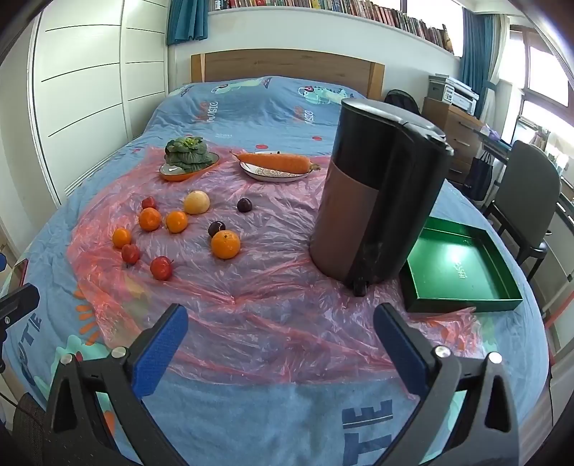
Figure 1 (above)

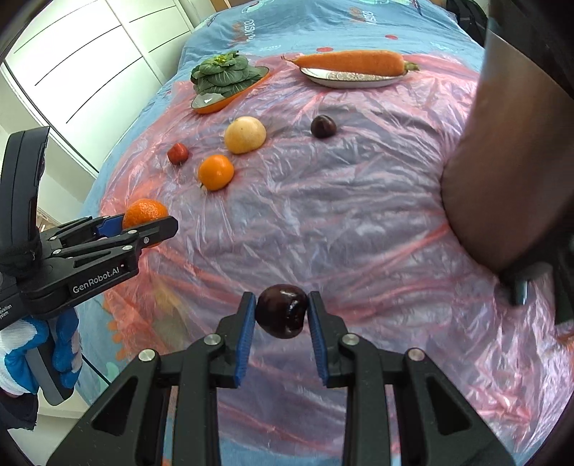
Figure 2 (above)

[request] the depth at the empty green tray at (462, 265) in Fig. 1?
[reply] 32.6 centimeters
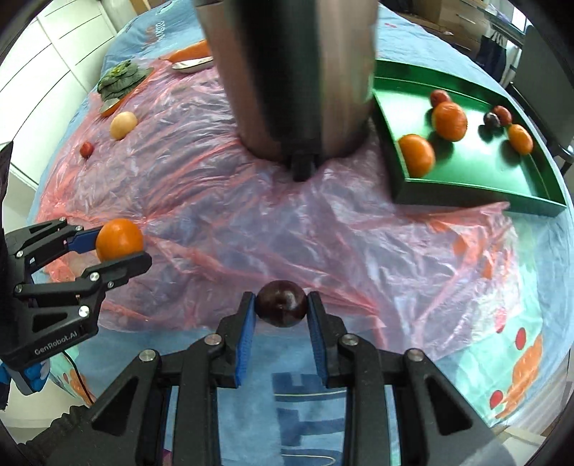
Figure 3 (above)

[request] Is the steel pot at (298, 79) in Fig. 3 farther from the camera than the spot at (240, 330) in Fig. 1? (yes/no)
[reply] no
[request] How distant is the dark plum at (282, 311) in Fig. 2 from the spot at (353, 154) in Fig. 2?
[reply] 16.3 centimeters
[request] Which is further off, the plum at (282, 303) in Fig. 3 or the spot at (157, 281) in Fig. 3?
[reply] the spot at (157, 281) in Fig. 3
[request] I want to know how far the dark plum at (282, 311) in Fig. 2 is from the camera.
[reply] 10.4 centimeters
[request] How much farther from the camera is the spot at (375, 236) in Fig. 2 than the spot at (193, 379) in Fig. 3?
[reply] 10.2 centimeters
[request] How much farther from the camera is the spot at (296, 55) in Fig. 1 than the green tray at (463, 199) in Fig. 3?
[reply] 111.2 centimeters
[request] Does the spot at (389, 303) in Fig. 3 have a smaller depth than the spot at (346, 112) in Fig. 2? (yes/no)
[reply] yes
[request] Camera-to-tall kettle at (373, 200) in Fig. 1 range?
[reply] 22.1 centimeters
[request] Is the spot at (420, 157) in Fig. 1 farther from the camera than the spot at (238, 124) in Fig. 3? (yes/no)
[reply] no
